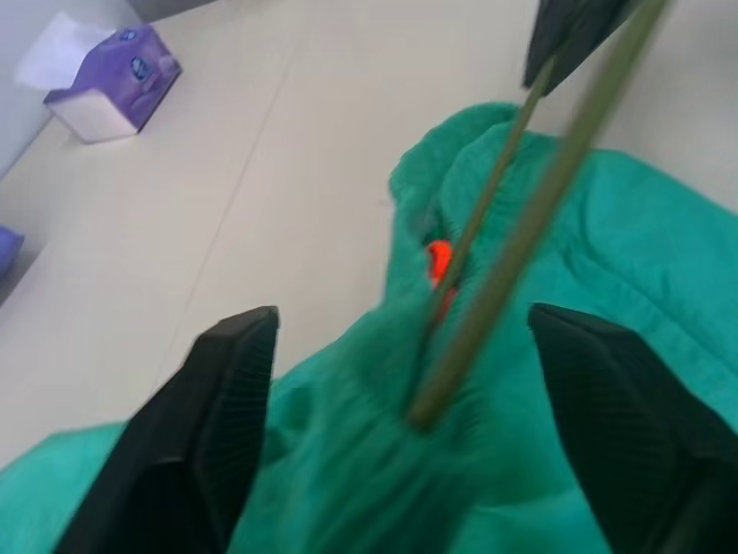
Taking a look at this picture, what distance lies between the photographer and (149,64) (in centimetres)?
47.8

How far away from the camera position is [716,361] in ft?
0.516

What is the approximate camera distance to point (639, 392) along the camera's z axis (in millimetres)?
65

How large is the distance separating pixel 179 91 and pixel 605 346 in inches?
21.01

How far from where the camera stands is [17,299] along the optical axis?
1.221ft

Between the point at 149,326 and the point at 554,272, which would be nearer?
the point at 554,272

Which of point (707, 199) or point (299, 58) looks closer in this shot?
point (707, 199)

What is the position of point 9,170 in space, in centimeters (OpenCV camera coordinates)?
(-42.3, -12.9, 52.8)

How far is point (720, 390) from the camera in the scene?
153 mm

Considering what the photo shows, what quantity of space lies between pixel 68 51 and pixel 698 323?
57.5cm

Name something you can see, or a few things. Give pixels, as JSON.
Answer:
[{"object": "orange tag", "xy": [436, 259]}, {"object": "wires", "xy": [519, 231]}]

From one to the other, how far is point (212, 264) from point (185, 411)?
10.27 inches

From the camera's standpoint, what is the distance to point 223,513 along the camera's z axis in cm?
6.7

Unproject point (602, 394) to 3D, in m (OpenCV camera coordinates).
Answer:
(0.038, 0.019, 0.072)

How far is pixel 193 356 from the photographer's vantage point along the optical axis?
0.075 m

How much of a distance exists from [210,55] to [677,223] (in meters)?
0.510

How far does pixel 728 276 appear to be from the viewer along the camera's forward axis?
0.174 meters

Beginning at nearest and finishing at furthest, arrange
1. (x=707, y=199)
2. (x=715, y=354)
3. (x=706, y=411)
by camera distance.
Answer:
(x=706, y=411) < (x=715, y=354) < (x=707, y=199)
